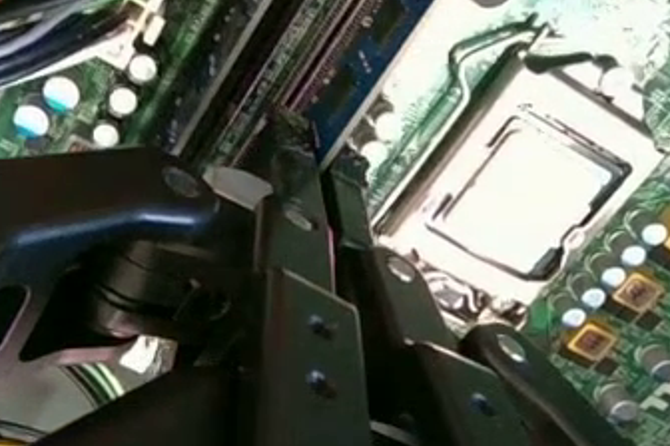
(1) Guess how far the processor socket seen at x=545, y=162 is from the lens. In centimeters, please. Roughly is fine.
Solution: ~18 cm
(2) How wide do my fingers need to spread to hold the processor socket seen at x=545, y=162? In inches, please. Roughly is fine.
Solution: ~2 in
